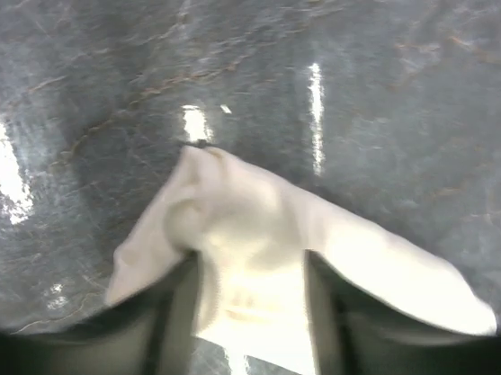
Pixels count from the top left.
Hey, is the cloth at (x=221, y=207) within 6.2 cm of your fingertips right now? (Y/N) Y
